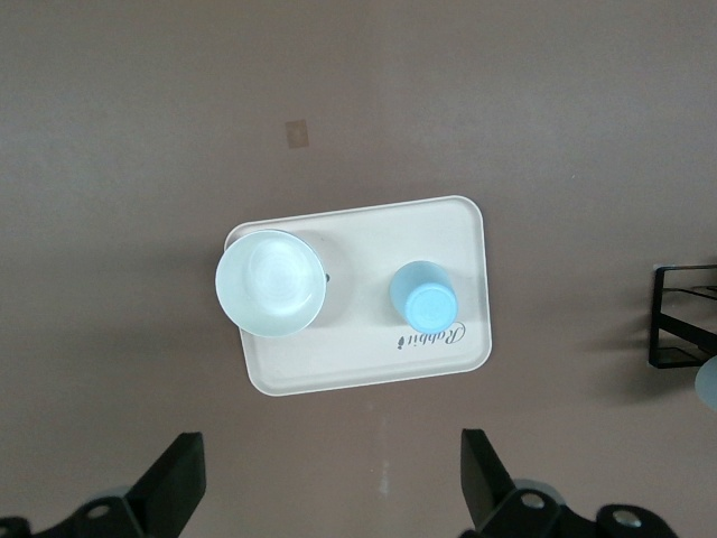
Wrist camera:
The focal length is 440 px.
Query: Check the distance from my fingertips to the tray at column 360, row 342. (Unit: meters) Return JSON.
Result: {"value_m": 0.387}
